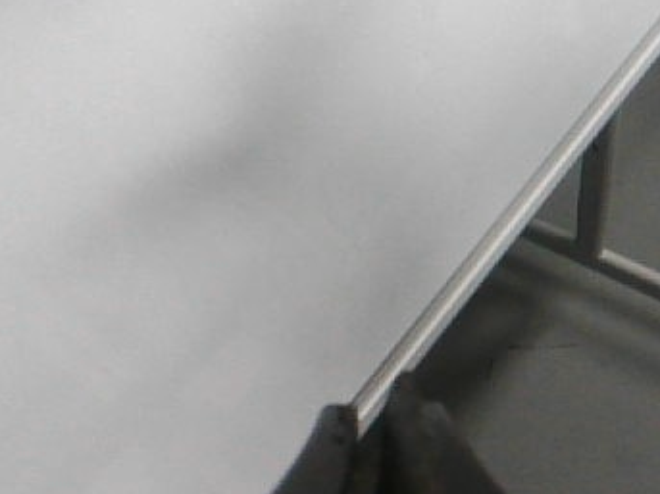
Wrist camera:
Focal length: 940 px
Comparing point (156, 95) with point (649, 2), the object at greater depth is point (649, 2).
Weighing point (456, 64) against point (634, 212) for camera distance, the nearer is point (456, 64).
Comparing how far point (306, 235) and point (420, 443) are from the camera, the farther is point (306, 235).
The depth of point (583, 197) is 127.3 cm.
Straight-line distance, point (634, 212) to point (306, 235): 113.9 cm.
The actual distance between point (583, 197) and point (420, 443) is close to 121.5 cm.
Taking depth into account, point (649, 2) and point (156, 95) are 36.0 cm apart.
